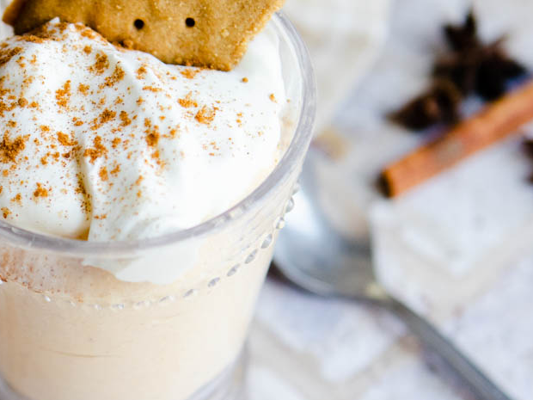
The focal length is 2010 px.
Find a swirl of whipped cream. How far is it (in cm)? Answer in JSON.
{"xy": [111, 133], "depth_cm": 33.9}
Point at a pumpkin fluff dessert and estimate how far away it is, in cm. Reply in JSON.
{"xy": [130, 143], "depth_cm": 33.7}
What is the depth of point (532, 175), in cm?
44.6
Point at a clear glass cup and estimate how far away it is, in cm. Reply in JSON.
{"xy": [101, 308], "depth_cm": 34.6}
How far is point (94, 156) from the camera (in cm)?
34.0
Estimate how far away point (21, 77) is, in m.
0.342
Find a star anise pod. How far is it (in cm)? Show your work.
Pixel: (462, 76)
Edge pixels: (407, 127), (503, 38)
Size in pixels = sqrt((503 - 407)^2 + (127 - 38)^2) = 131 px
Real size: about 3.0 cm
Distance = focal length * real size / size in pixels = 2010 * 3.0 / 131 = 46.0 cm
